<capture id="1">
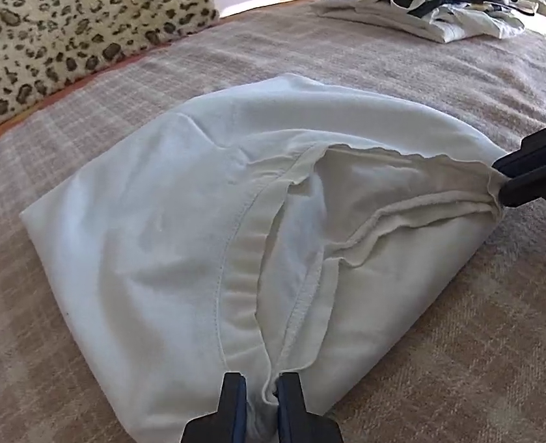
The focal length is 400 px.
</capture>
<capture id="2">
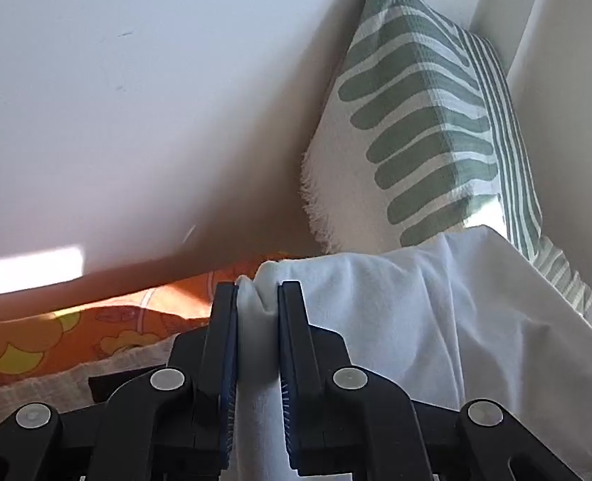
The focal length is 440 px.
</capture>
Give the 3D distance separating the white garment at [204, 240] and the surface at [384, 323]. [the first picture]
about 0.080m
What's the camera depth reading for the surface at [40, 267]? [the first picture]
about 0.207m
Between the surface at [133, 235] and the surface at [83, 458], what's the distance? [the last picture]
about 0.465m
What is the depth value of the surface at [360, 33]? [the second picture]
about 0.532m
